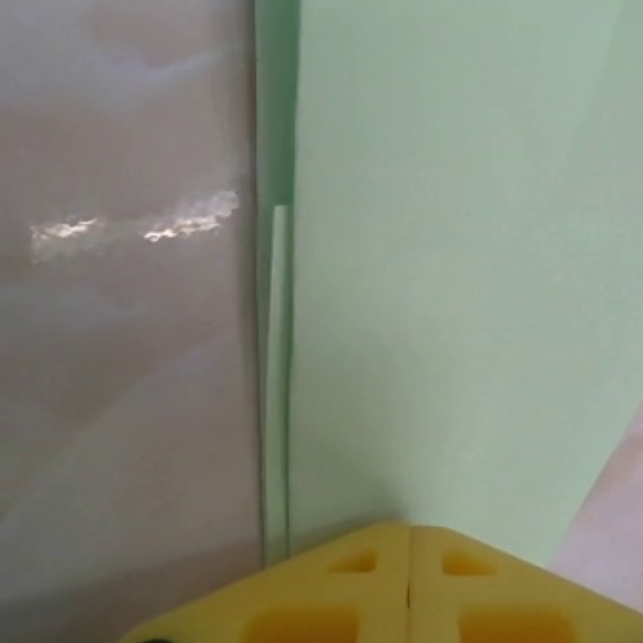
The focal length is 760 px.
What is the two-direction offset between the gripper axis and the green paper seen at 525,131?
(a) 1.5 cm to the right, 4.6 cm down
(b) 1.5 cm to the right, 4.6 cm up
(b)
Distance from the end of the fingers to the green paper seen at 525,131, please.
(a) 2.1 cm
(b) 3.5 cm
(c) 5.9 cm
(c)
